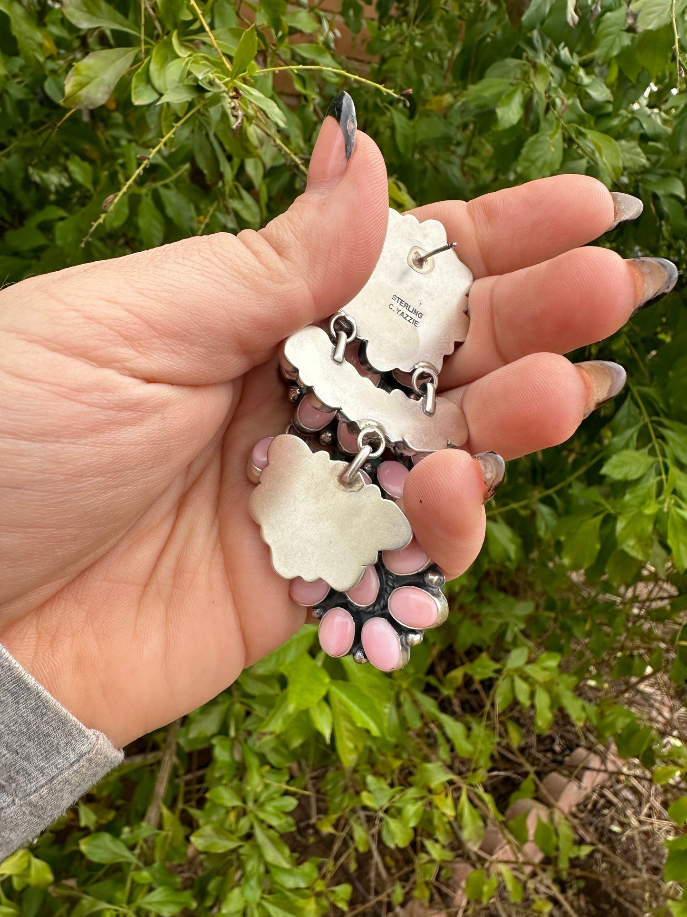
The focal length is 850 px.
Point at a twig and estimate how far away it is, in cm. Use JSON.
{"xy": [332, 70], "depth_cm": 26.5}
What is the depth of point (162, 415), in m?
0.262
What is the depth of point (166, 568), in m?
0.293
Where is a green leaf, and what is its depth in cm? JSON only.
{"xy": [96, 77], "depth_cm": 27.6}
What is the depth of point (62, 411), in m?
0.249
